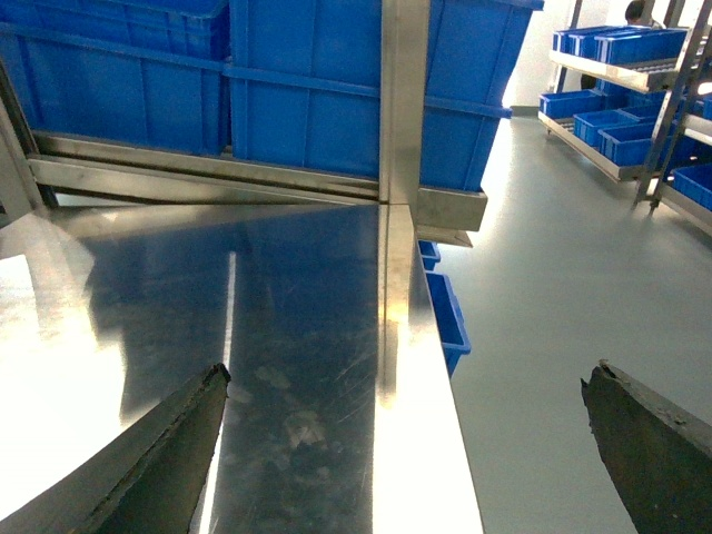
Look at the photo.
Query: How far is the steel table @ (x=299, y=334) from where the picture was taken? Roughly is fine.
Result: Close to 452 mm.
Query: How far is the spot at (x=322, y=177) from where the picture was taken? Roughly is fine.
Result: Close to 773 mm.
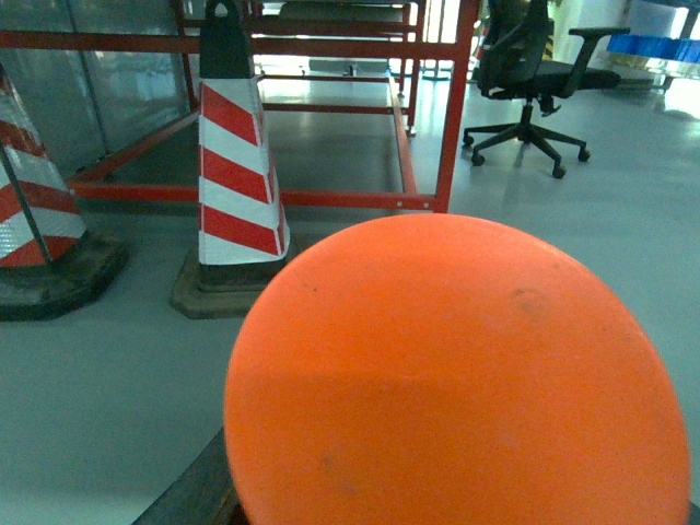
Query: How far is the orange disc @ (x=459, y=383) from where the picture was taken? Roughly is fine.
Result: Close to 64 mm.
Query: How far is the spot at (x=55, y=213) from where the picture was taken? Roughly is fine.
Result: Close to 1075 mm.
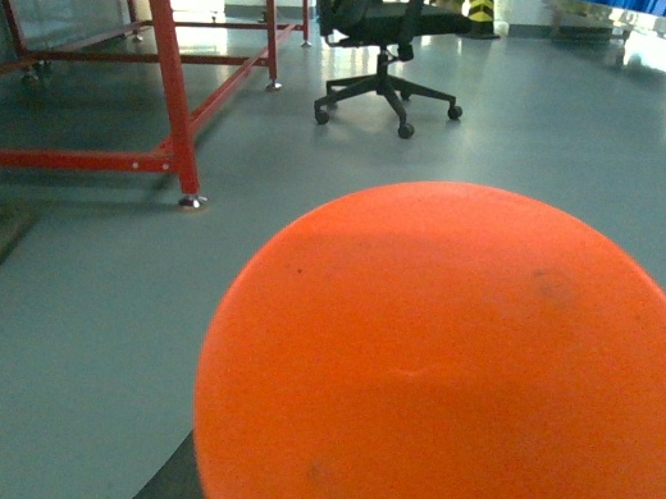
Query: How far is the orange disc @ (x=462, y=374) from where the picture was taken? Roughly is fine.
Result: Close to 63 mm.
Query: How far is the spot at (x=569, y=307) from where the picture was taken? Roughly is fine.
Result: Close to 67 mm.
